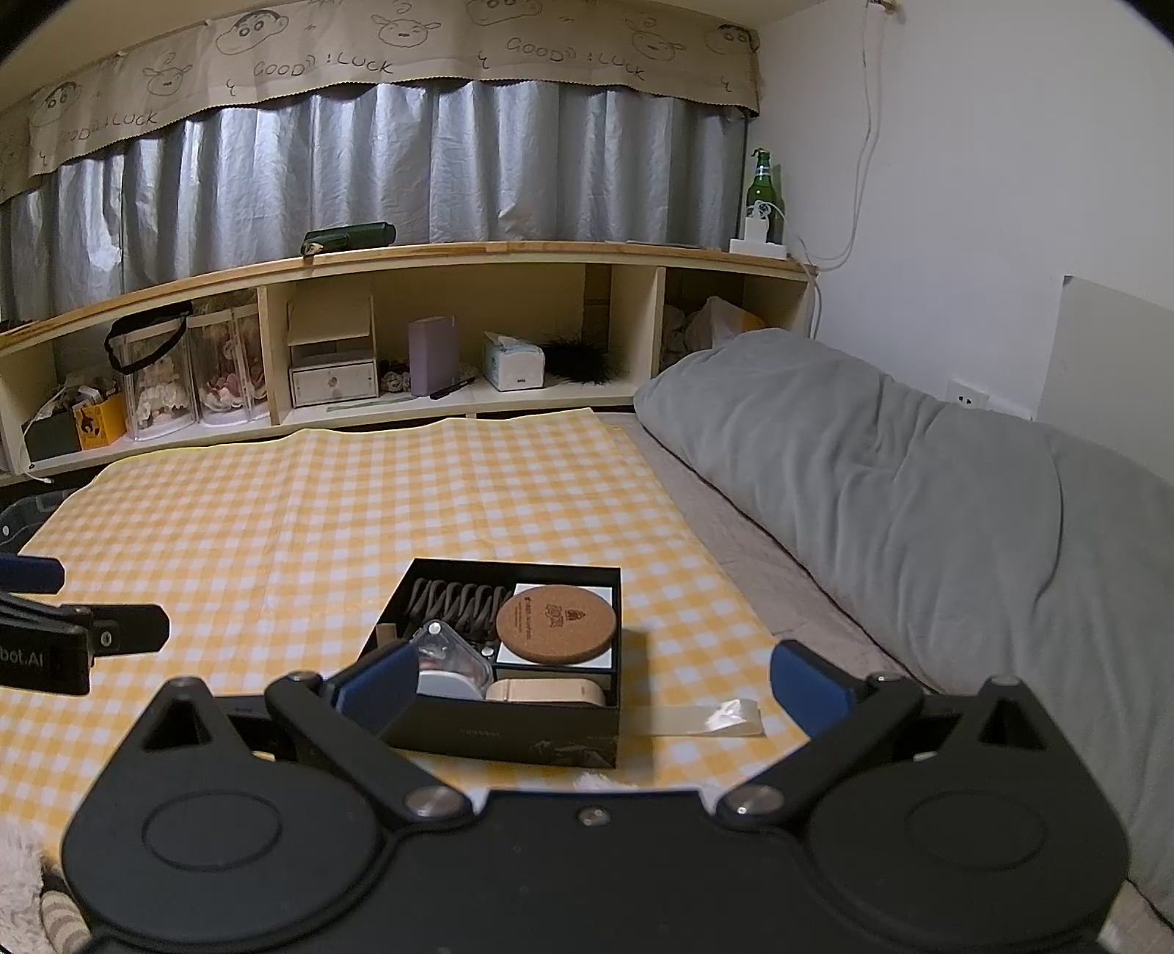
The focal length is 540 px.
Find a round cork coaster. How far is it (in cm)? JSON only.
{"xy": [556, 624], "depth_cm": 43.5}
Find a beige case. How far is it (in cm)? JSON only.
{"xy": [547, 690], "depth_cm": 38.6}
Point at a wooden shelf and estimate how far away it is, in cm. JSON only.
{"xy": [469, 252], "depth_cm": 80.2}
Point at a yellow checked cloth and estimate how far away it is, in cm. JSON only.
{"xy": [292, 514], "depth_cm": 65.1}
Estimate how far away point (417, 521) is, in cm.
66.5
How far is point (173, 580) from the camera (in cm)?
50.7
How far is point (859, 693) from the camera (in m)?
0.086
